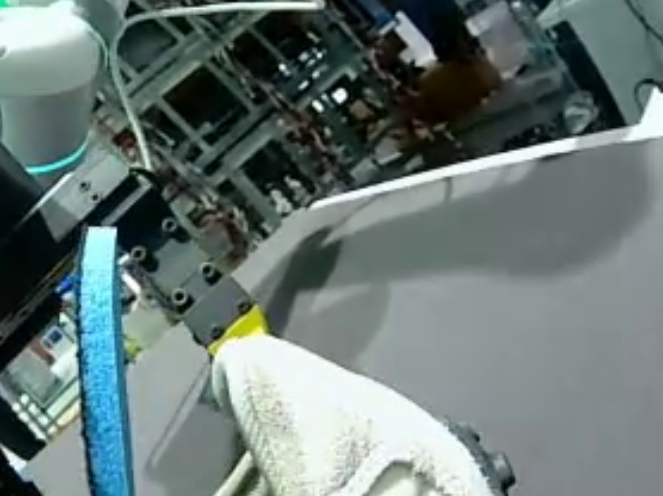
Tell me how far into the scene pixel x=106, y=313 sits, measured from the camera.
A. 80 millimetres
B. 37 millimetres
A

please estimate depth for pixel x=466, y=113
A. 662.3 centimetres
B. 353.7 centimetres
B

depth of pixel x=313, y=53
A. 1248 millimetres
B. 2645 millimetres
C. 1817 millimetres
B

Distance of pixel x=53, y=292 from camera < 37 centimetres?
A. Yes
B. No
A

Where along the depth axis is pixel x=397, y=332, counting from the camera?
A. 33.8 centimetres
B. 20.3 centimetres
A

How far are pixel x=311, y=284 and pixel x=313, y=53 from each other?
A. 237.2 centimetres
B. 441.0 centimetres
A

